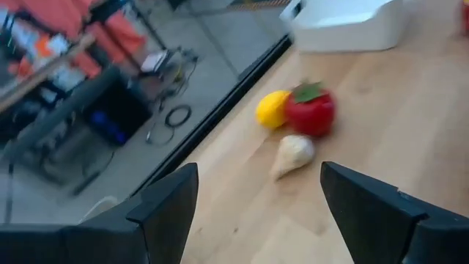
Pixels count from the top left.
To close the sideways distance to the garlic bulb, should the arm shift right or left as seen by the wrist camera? Right.
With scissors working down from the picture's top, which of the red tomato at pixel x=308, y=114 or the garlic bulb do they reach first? The red tomato.
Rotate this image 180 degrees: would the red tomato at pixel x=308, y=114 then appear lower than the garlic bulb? Yes.
